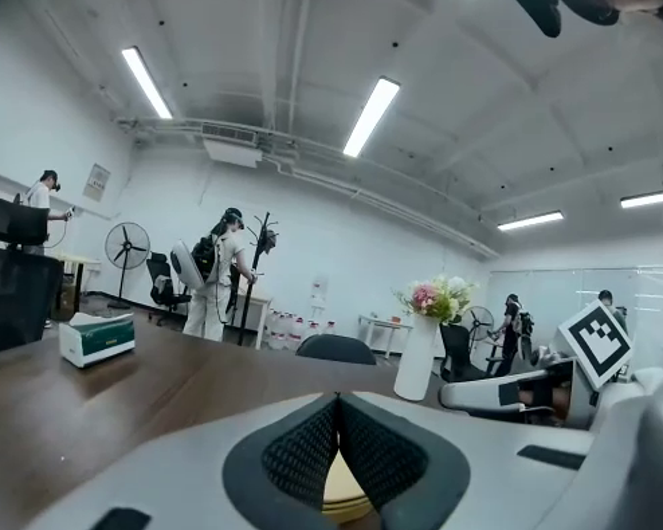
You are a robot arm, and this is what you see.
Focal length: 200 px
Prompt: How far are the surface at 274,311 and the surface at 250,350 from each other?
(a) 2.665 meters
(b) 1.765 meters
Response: a

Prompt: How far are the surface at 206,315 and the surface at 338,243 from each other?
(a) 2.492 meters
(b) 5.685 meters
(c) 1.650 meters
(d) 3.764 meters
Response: a

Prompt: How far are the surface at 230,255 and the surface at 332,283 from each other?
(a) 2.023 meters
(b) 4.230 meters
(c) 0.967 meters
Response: a

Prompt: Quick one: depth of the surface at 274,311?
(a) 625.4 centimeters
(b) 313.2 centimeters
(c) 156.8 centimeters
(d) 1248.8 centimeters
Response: b

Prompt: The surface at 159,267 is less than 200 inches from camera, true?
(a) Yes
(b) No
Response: a

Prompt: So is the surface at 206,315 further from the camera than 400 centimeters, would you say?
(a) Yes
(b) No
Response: b

